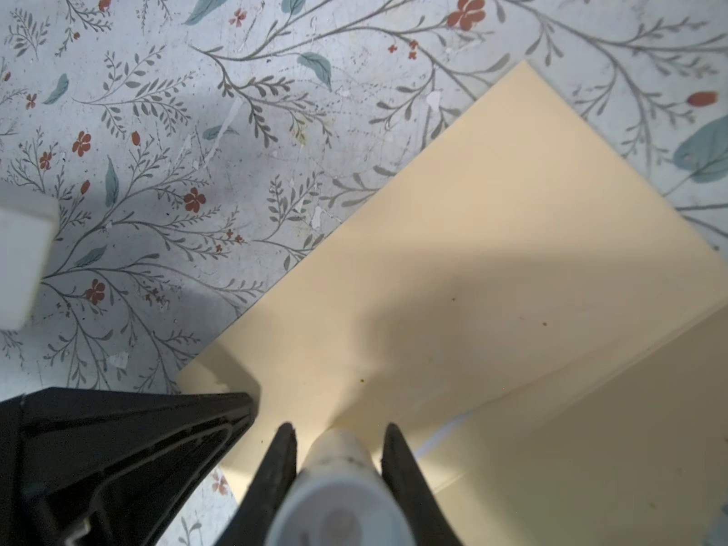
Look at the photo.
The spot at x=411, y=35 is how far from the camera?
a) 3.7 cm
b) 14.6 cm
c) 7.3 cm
b
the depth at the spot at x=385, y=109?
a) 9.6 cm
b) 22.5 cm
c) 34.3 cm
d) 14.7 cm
d
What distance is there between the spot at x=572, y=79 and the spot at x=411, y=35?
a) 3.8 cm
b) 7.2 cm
b
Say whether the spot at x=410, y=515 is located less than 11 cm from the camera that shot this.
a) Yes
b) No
a
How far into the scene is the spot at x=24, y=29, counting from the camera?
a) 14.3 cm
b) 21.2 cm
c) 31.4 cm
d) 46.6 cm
b
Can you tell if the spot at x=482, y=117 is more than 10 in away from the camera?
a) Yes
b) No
b
